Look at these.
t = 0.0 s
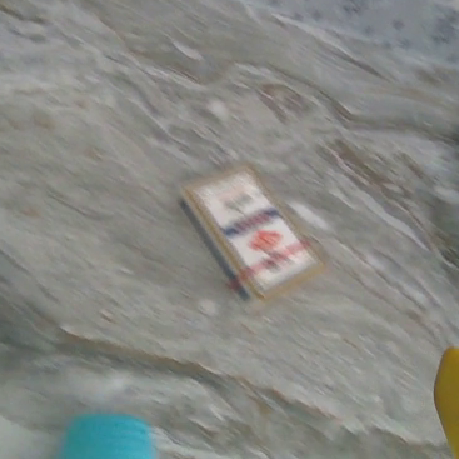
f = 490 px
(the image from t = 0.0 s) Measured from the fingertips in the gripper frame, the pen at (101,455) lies 33 mm to the left, 106 mm down and 61 mm forward.
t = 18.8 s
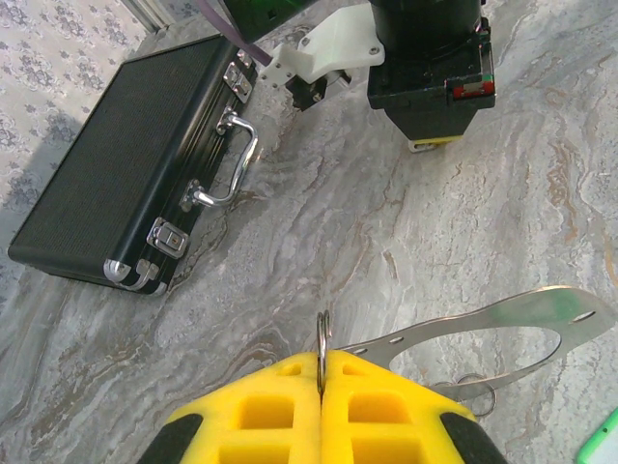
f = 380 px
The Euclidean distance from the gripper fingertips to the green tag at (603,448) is 180 mm.
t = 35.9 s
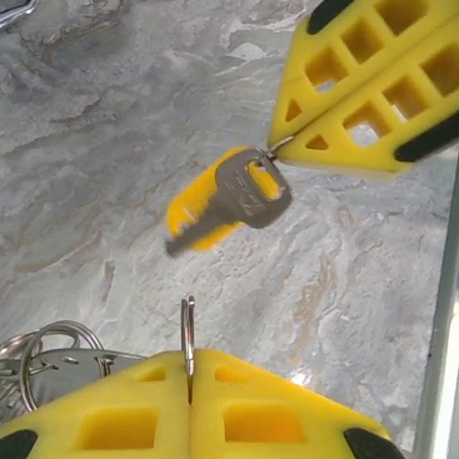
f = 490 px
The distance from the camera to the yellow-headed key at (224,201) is 161 mm.
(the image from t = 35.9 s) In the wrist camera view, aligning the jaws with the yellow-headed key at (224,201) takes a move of 12 mm to the right and 0 mm up.
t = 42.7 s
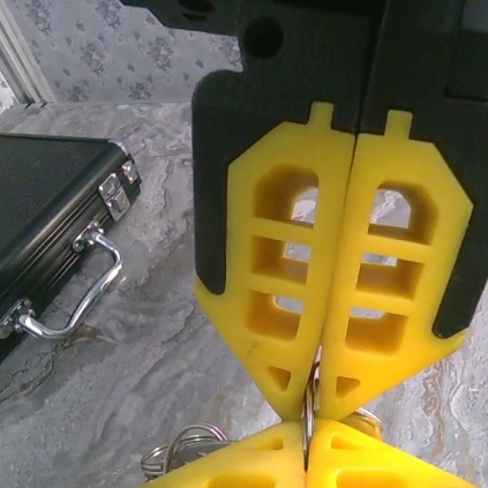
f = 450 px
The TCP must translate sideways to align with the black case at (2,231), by 239 mm to the left.
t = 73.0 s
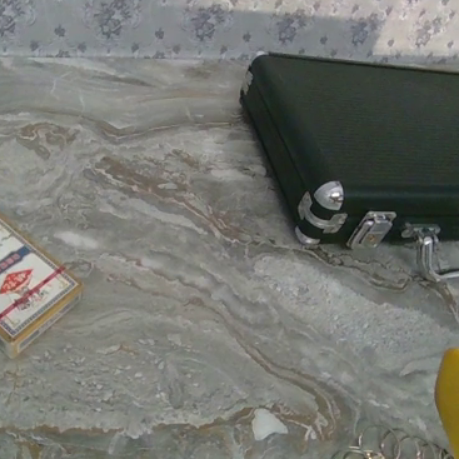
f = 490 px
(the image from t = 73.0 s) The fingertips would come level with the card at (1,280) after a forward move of 183 mm.
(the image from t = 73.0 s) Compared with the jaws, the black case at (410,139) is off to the right.
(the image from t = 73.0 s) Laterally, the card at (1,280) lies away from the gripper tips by 115 mm to the left.
